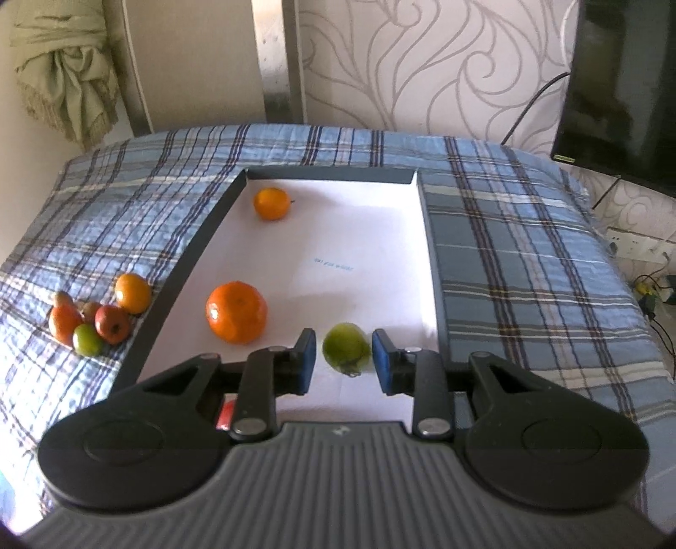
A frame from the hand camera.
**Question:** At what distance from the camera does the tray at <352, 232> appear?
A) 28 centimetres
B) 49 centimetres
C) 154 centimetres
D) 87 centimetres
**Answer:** A)

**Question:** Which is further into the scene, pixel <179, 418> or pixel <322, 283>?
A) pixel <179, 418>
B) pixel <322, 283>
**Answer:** B)

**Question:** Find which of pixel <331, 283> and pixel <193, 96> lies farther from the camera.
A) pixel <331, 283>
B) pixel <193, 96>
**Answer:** B)

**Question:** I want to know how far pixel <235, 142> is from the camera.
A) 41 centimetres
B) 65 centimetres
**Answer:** A)

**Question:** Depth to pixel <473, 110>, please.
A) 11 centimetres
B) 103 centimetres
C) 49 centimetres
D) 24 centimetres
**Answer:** C)

